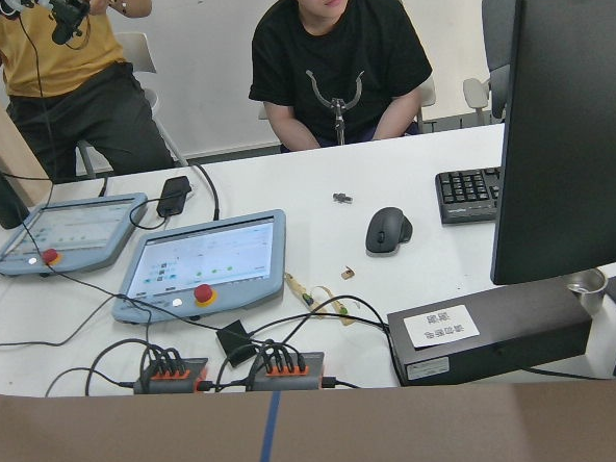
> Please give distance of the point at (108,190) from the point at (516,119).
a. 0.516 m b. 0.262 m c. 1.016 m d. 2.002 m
c
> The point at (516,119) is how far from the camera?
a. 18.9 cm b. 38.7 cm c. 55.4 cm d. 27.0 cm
b
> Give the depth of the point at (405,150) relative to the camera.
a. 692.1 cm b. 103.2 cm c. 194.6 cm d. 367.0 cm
b
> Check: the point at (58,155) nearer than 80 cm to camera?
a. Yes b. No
b
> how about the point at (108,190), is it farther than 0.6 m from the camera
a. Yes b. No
a
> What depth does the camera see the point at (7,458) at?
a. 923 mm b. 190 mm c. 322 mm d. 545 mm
d
